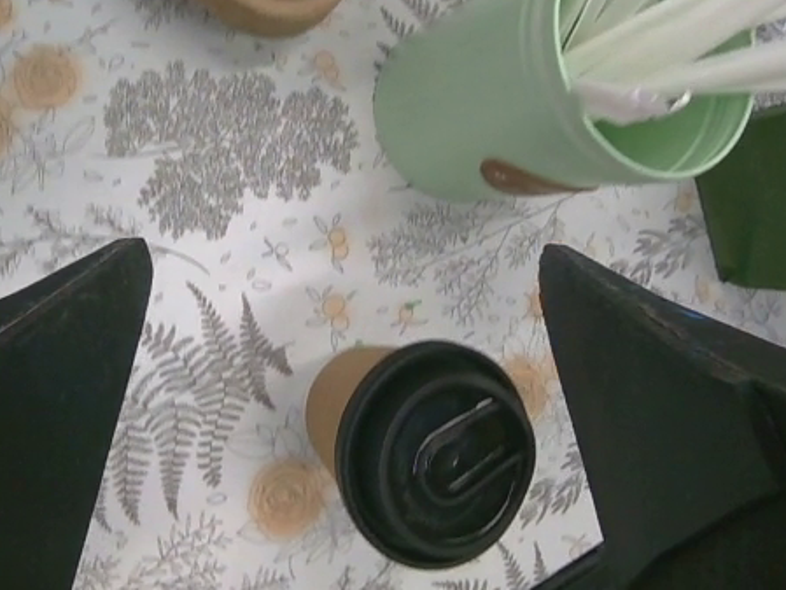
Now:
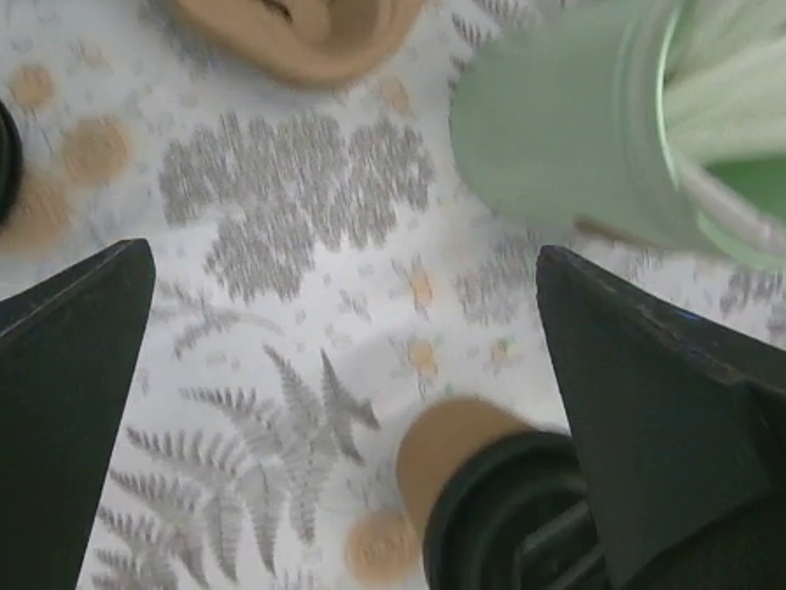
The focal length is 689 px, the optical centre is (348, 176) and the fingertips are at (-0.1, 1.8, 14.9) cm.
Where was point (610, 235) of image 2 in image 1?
[512, 178]
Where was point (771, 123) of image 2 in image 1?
[643, 78]
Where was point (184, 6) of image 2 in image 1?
out of view
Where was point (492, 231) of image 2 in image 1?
[406, 200]
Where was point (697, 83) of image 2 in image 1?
[584, 48]
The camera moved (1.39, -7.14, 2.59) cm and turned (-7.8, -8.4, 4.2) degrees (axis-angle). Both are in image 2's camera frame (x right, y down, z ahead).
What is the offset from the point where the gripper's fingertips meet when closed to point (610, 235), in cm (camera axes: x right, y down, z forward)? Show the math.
In image 1: (512, 178)
Lens distortion: small
With the camera's turn undone = (512, 178) rotated by (7.8, 8.4, -4.2) degrees = (622, 65)
Shift in y = 65 - 235 = -170 px
Pixels from centre = 65 - 176 = -111 px
Depth = (focal length * move down - pixels from centre * move ahead) / shift = (689 * (-7.14) - (-111) * 2.59) / (-170) = (-4919.46 - (-287.49)) / (-170) = -4631.97 / (-170) = 27.2 cm
Right of the camera = (x - centre x) * depth / focal length = (610 - 348) * 27.2 / 689 = 10.3 cm
Down from the camera = (y - centre y) * depth / focal length = (235 - 176) * 27.2 / 689 = 2.3 cm
From the fingertips = (right, down, depth) - fingertips = (10.3, 2.3, 27.2) - (-0.1, 1.8, 14.9) = (10.4, 0.5, 12.3) cm
Between the fingers? no
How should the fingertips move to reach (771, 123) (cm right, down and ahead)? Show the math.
In image 1: (643, 78)
Lens distortion: small
With the camera's turn undone = (643, 78) rotated by (7.8, 8.4, -4.2) degrees = (771, -60)
Shift in y = -60 - 123 = -183 px
Pixels from centre = -60 - 176 = -236 px
Depth = (focal length * move down - pixels from centre * move ahead) / shift = (689 * (-7.14) - (-236) * 2.59) / (-183) = (-4919.46 - (-611.24)) / (-183) = -4308.22 / (-183) = 23.5 cm
Right of the camera ≈ 14.6 cm
Down from the camera ≈ -1.8 cm
From the fingertips = (right, down, depth) - fingertips = (14.6, -1.8, 23.5) - (-0.1, 1.8, 14.9) = (14.7, -3.6, 8.6) cm
Between the fingers? no
